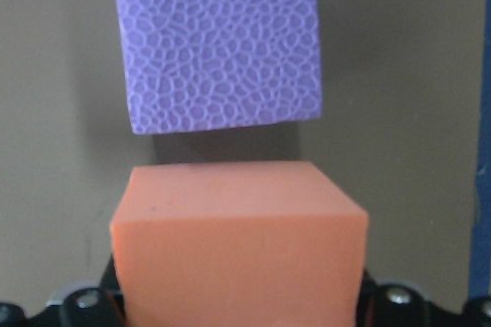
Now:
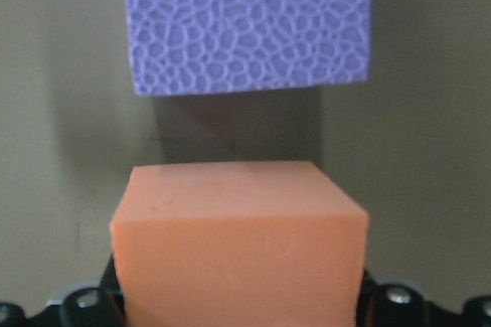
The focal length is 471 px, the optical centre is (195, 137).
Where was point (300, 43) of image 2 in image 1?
[265, 89]
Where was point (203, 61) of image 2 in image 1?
[187, 105]
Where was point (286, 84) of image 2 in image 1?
[255, 122]
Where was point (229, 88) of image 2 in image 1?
[209, 126]
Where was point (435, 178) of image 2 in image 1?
[403, 194]
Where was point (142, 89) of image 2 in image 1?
[138, 129]
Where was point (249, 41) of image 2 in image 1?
[223, 89]
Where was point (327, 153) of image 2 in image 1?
hidden
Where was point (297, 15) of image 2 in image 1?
[261, 67]
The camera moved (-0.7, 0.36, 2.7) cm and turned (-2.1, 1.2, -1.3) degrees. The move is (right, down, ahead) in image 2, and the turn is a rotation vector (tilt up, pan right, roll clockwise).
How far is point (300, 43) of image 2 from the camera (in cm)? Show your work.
Match in image 1: (265, 89)
Lens distortion: small
Corrected for the turn = (265, 89) rotated by (2.1, -1.2, 1.3) degrees = (256, 73)
Parallax in x = 256 − 300 = -44 px
Pixels from centre = 256 − 195 = 61 px
Depth = (focal length × move right − pixels from centre × move ahead) ÷ parallax = (471 × (-0.7) − 61 × 2.7) ÷ (-44) = (-329.7 − 164.7) ÷ (-44) = -494.4 ÷ (-44) = 11.2 cm
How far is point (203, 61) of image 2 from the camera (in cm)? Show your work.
Match in image 1: (187, 105)
Lens distortion: small
Corrected for the turn = (187, 105) rotated by (2.1, -1.2, 1.3) degrees = (178, 87)
Parallax in y = 87 − 61 = 26 px
Pixels from centre = 87 − 137 = -50 px
Depth = (focal length × move down − pixels from centre × move ahead) ÷ parallax = (471 × 0.36 − (-50) × 2.7) ÷ 26 = (169.56 − (-135)) ÷ 26 = 304.56 ÷ 26 = 11.7 cm
